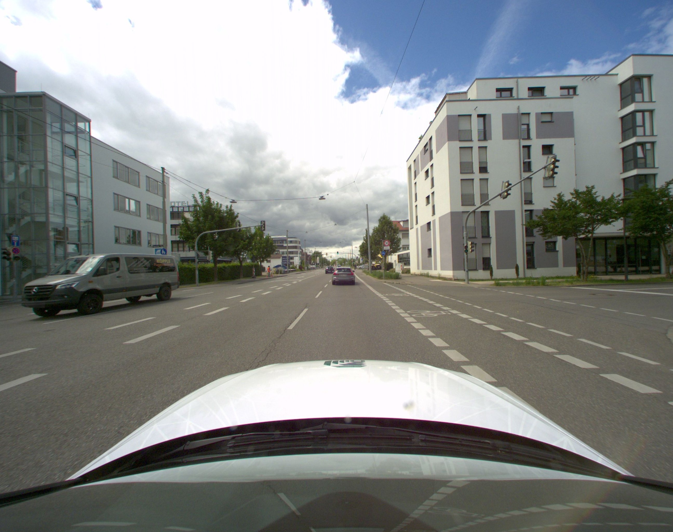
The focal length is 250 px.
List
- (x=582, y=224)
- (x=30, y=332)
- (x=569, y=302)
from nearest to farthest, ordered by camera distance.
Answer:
(x=30, y=332) < (x=569, y=302) < (x=582, y=224)

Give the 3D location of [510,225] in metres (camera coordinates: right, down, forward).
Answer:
(14.95, -3.40, 22.29)

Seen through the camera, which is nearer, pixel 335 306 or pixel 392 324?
pixel 392 324

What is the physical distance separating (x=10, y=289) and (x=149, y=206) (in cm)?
1807

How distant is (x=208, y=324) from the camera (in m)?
6.69

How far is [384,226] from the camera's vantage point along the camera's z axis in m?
28.0

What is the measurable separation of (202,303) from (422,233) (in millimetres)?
24992

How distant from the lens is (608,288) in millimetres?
13291

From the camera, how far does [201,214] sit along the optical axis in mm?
29396

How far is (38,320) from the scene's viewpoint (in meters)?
8.48

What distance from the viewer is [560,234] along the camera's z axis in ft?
60.5

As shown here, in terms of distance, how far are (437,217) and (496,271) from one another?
7223 mm

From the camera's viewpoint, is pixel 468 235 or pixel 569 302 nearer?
pixel 569 302

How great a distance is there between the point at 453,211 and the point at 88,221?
101 feet

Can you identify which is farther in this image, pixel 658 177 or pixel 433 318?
pixel 658 177

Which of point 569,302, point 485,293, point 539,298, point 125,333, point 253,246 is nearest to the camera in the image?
point 125,333

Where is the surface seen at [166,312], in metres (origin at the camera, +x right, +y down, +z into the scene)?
(-6.16, 1.67, 8.85)

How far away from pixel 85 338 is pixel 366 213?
37.1 metres

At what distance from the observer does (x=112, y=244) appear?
27.7 metres

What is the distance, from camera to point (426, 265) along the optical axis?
28.5 m

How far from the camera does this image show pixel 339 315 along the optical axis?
759 cm

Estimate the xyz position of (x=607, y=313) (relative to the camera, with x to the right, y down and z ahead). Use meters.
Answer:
(7.63, 1.39, 7.21)

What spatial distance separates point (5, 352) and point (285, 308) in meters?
5.99
